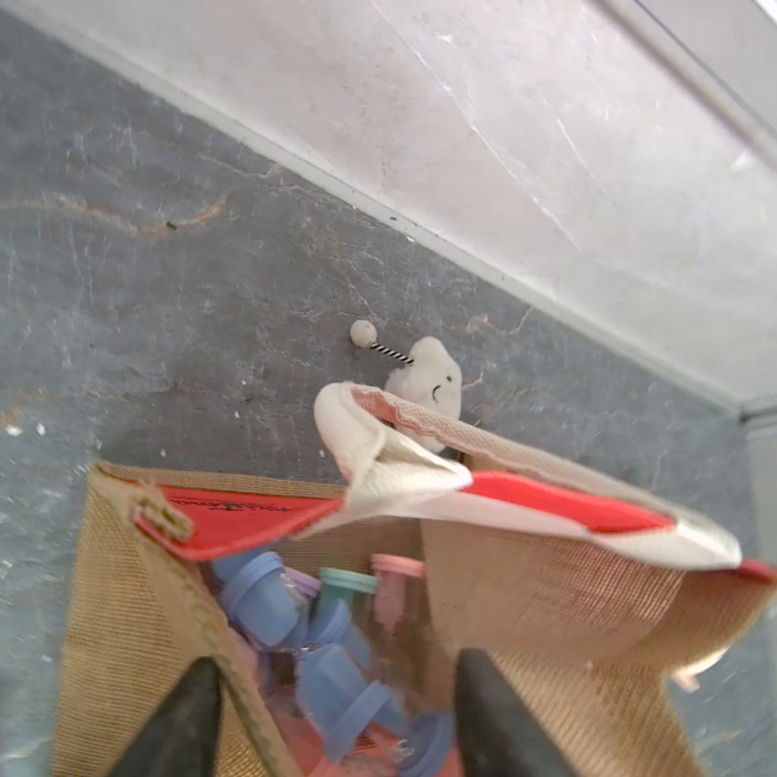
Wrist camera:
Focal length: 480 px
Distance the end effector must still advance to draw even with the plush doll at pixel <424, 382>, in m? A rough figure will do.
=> About 0.30 meters
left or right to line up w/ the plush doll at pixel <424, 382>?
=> Right
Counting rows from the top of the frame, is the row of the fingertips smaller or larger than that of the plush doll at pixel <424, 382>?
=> Larger
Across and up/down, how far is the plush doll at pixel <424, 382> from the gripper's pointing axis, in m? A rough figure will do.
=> Right: 0.07 meters, down: 0.07 meters
